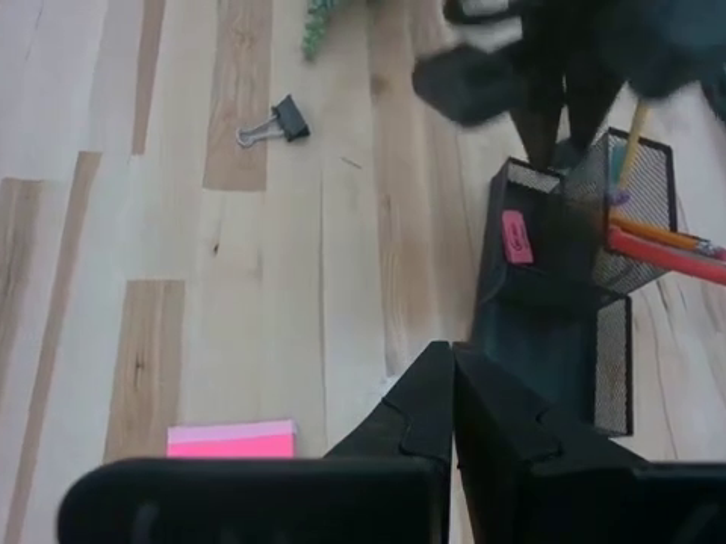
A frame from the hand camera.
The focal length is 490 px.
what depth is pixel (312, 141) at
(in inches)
around 16.4 in
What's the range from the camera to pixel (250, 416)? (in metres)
around 0.330 m
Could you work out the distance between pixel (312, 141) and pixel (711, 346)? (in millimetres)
around 389 mm
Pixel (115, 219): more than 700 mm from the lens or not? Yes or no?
no
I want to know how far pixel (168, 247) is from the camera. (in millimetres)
around 364 mm
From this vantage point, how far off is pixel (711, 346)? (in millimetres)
around 404 mm
